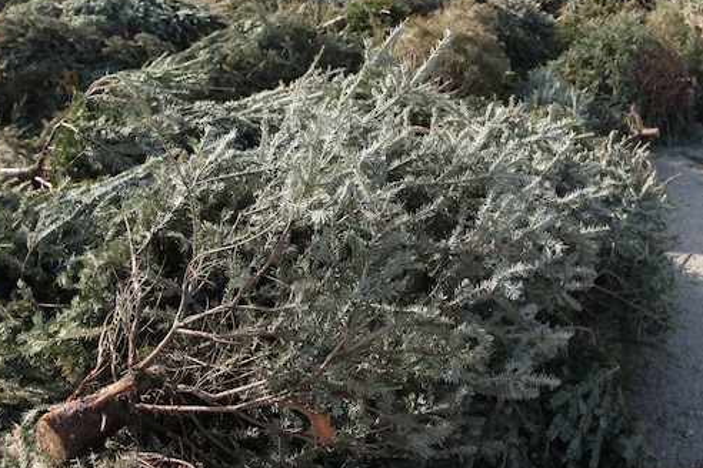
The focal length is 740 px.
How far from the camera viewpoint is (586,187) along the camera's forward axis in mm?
3165

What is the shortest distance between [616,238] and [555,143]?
1.91ft

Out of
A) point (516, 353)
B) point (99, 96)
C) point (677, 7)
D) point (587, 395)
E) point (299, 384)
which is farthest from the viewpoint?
point (677, 7)

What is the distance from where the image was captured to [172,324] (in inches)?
83.2

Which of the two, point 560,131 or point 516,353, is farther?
point 560,131

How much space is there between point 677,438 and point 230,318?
226cm

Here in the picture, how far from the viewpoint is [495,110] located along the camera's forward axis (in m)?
3.78

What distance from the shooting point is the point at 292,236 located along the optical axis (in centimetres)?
225

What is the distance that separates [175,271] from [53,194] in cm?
108

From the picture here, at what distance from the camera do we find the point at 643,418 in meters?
3.38

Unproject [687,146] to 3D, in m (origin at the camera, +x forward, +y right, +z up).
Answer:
(7.29, 3.55, 0.92)

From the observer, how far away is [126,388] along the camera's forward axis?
6.76 ft

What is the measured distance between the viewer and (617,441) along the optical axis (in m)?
2.80

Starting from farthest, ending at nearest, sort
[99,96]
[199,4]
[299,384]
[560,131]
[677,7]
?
1. [677,7]
2. [199,4]
3. [99,96]
4. [560,131]
5. [299,384]

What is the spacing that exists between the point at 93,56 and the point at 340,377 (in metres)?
6.34

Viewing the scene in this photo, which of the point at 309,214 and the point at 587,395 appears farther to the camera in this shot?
the point at 587,395

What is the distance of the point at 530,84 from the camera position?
724 cm

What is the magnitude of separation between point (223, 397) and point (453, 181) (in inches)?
37.9

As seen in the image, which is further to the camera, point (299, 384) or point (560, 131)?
point (560, 131)

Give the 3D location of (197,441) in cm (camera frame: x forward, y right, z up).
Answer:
(210, -39, -54)

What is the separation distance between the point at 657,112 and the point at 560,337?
5746 millimetres

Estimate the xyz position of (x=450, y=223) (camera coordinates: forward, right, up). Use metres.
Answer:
(2.65, 0.37, 0.04)

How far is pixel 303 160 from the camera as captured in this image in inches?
90.3
